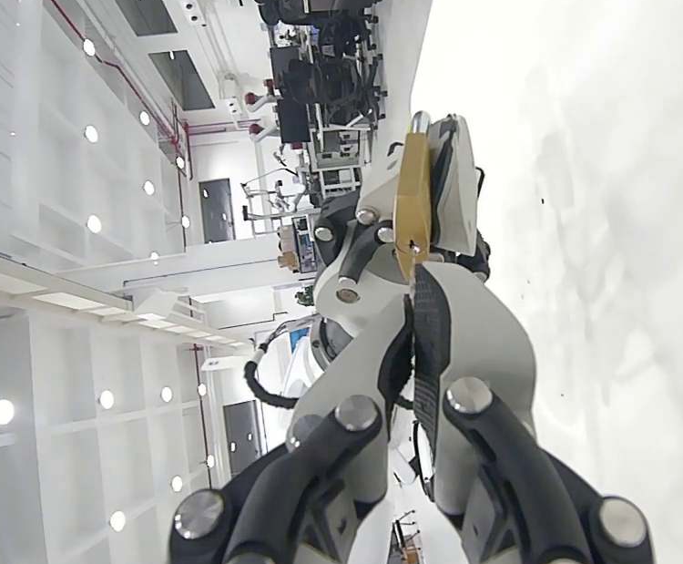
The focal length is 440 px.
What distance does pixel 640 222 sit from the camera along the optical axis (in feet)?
0.71

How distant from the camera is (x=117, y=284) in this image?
4.88 meters

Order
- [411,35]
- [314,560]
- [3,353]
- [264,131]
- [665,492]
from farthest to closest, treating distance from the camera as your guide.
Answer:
1. [264,131]
2. [3,353]
3. [411,35]
4. [665,492]
5. [314,560]

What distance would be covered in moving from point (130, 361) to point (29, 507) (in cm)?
204.4

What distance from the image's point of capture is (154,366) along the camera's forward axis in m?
5.83

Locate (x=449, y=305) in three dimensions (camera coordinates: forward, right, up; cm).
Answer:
(10.3, 2.7, -0.6)

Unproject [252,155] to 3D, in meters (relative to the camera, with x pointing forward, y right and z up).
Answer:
(6.712, -1.268, 1.872)

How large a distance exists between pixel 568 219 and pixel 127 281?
532.2cm

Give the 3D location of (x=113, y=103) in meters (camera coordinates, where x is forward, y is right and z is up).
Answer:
(5.652, -2.780, 2.192)

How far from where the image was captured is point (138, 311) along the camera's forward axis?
4983 millimetres

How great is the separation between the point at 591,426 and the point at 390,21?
3.95 meters

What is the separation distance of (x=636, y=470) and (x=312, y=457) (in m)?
0.28

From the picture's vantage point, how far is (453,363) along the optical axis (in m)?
0.09

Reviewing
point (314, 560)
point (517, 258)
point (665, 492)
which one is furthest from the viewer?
point (517, 258)

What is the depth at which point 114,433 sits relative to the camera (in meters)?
4.78

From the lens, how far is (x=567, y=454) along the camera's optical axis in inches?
13.44

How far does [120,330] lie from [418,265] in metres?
5.85

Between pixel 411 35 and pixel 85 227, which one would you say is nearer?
pixel 411 35

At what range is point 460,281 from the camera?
109mm

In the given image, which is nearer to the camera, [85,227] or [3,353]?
[3,353]

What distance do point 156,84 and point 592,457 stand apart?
745.5 cm

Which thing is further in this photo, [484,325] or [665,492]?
[665,492]

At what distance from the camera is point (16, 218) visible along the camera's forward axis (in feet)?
12.36
